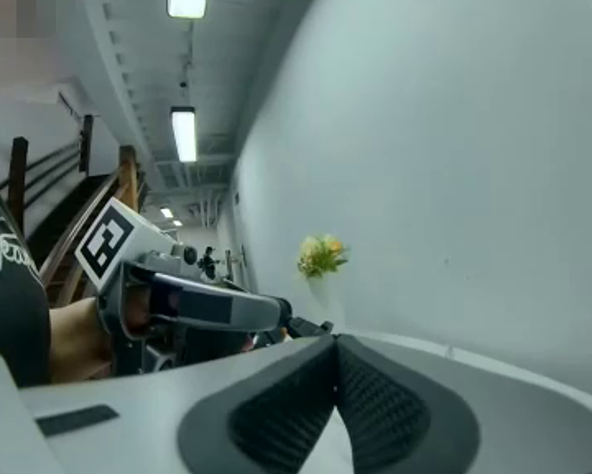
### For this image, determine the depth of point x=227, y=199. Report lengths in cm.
approximately 415.2 cm

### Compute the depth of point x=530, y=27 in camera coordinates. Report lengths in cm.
approximately 23.1 cm

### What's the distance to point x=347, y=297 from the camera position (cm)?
approximately 101.5 cm

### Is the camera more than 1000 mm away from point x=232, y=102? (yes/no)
yes

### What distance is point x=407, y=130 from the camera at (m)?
approximately 0.583 m

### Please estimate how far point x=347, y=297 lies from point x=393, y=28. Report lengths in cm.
approximately 98.2 cm

